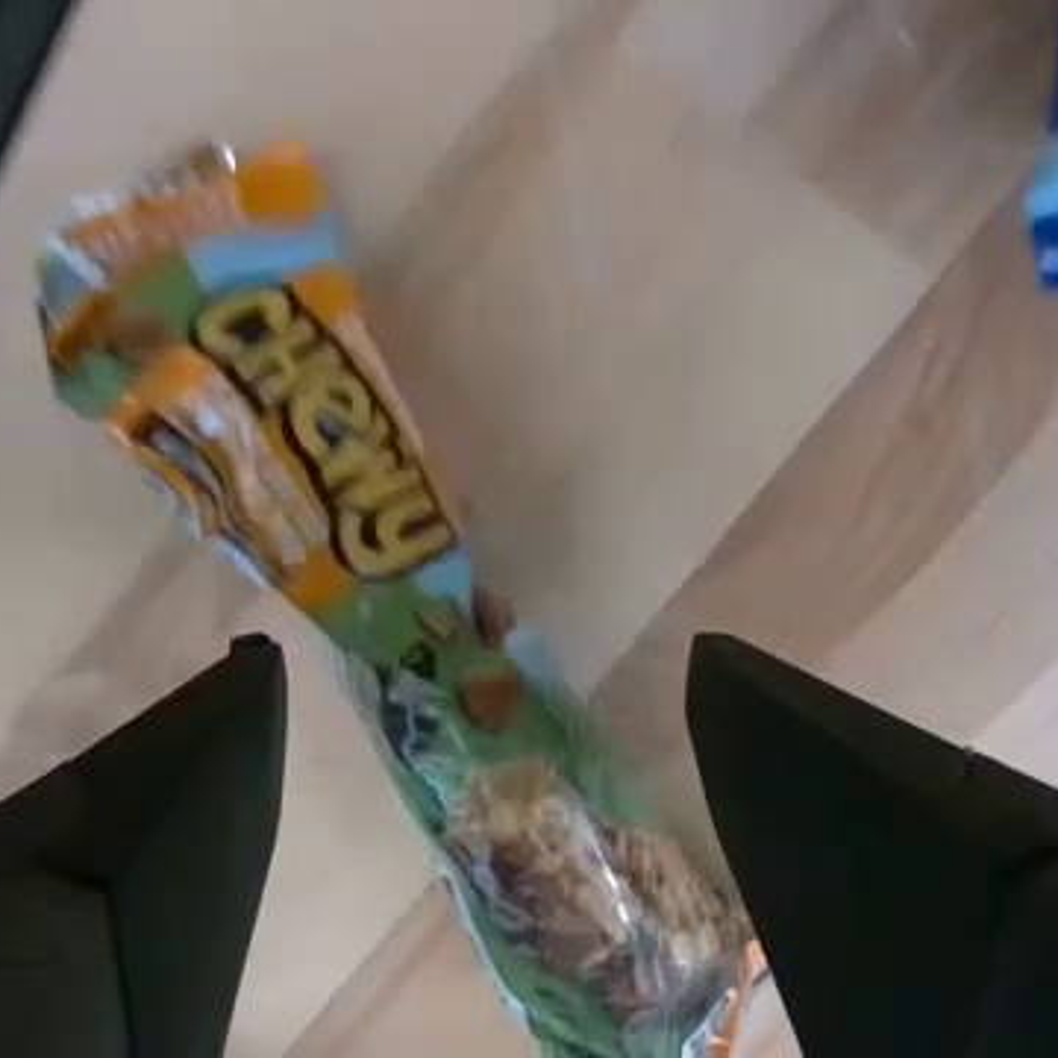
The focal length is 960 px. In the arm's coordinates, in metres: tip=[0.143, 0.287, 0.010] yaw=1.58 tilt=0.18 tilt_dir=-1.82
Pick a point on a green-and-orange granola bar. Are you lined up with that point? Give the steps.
Green-and-orange granola bar: pixel (336, 589)
Where the gripper would land: (513, 668)
Gap right in the picture ≈ -0.021 m
Gap up in the picture ≈ 0.010 m
Picture right, in the arm's axes = (cos(yaw), sin(yaw)) = (cos(1.58), sin(1.58)) = (-0.009, 1.000)
Picture up, in the arm's axes = (-sin(yaw), cos(yaw)) = (-1.000, -0.009)
Move = gap right × picture right + gap up × picture up = -0.021 × (-0.009, 1.000) + 0.010 × (-1.000, -0.009) = (-0.010, -0.021) m
New position = tip + move = (0.143, 0.287) + (-0.010, -0.021) = (0.133, 0.266) m
Length of the move = √((-0.010)² + (-0.021)²) = 0.023 m
Lined up (within 0.02 m)? 0.023 ≥ 0.02, so no
